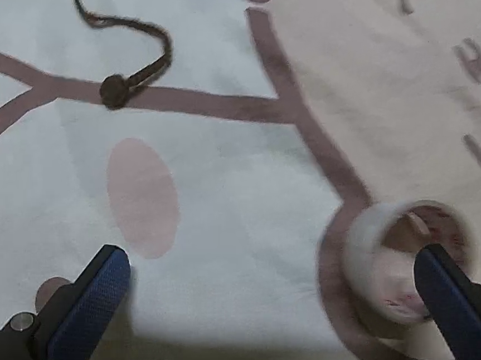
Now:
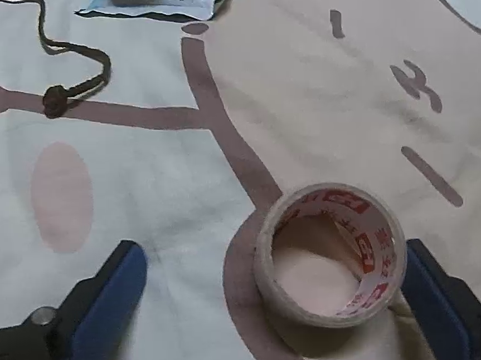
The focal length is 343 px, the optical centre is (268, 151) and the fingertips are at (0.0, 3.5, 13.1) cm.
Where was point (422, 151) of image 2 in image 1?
out of view
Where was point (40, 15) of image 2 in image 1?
out of view
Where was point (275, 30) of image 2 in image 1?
[344, 0]
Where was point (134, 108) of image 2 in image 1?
[206, 94]
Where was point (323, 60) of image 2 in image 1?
[393, 40]
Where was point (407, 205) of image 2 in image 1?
[465, 196]
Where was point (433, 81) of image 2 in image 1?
out of view
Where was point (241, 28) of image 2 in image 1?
out of view
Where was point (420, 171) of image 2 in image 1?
[478, 161]
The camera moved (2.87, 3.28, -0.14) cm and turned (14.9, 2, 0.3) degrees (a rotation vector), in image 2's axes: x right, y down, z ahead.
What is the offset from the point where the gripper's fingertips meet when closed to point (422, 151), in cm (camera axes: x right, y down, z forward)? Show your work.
In image 1: out of view, so can't triangulate
Depth ≈ 14.9 cm
Right of the camera ≈ 7.2 cm
Down from the camera ≈ 0.0 cm
From the fingertips = (right, down, depth) − fingertips = (7.2, 0.0, 14.9) − (0.0, 3.5, 13.1) = (7.2, -3.5, 1.8) cm
Would the fingertips close on that exact spot? no
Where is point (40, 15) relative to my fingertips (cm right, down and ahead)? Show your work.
In image 1: out of view, so can't triangulate
Depth ≈ 17.2 cm
Right of the camera ≈ -14.7 cm
Down from the camera ≈ -8.8 cm
From the fingertips = (right, down, depth) − fingertips = (-14.7, -8.8, 17.2) − (0.0, 3.5, 13.1) = (-14.7, -12.3, 4.1) cm
Would the fingertips close on that exact spot? no
